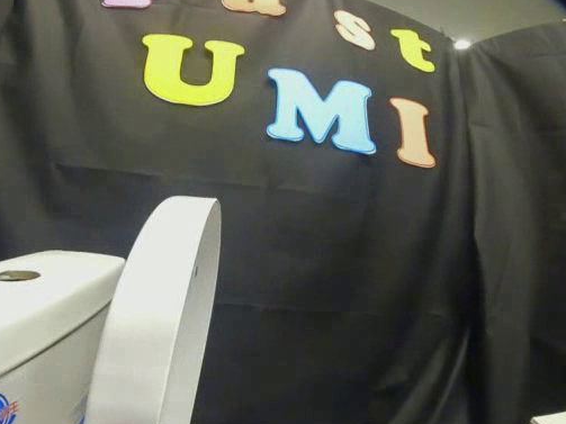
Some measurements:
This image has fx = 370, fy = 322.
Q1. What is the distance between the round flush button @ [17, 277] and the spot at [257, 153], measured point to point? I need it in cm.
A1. They're about 92.3 cm apart.

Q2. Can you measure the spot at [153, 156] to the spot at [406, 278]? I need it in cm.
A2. Around 91.1 cm.

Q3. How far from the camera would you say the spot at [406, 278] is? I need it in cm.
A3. 119.4 cm.

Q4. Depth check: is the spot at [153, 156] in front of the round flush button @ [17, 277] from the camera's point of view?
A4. no

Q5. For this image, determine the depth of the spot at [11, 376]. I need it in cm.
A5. Its depth is about 15.5 cm.

